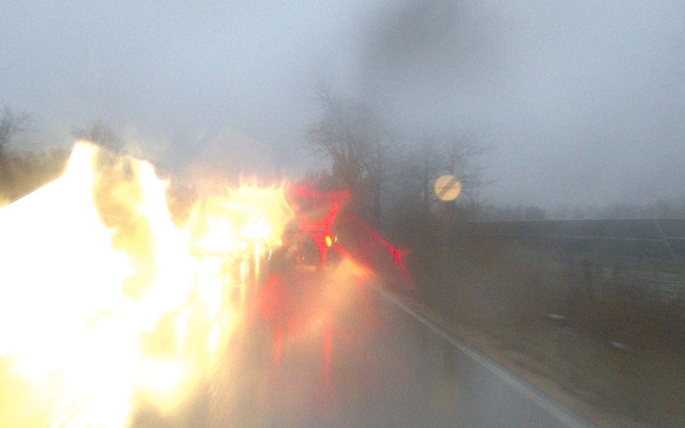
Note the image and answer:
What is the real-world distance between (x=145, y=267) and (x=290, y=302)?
12.2 ft

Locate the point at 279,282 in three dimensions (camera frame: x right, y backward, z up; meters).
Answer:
(-1.42, -19.14, -1.46)

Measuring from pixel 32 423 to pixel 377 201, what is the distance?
523 inches

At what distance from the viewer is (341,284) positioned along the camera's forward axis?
1916 cm

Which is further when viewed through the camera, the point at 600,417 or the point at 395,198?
the point at 395,198

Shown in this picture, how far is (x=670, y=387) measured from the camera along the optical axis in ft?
28.2

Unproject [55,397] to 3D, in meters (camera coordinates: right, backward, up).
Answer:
(-2.50, -7.37, -1.53)

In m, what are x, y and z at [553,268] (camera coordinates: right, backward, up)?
(5.68, -23.45, -1.39)

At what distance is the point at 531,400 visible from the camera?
784 centimetres

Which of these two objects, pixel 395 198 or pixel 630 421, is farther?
pixel 395 198

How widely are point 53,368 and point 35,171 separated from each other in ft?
91.7

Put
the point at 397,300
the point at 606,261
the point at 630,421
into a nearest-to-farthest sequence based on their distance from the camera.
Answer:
the point at 630,421 < the point at 397,300 < the point at 606,261

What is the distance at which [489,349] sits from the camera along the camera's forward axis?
11.1m

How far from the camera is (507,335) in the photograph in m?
12.3

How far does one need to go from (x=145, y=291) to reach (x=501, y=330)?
24.1 ft

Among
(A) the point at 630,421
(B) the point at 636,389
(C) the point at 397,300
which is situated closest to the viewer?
(A) the point at 630,421

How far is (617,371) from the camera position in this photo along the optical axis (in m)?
9.62

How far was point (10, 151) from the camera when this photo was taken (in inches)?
1291

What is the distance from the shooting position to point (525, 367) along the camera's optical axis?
373 inches

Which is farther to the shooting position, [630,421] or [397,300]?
[397,300]

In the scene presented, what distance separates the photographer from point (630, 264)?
19.0 metres

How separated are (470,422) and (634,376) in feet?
33.3

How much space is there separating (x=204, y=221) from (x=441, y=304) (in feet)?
84.0
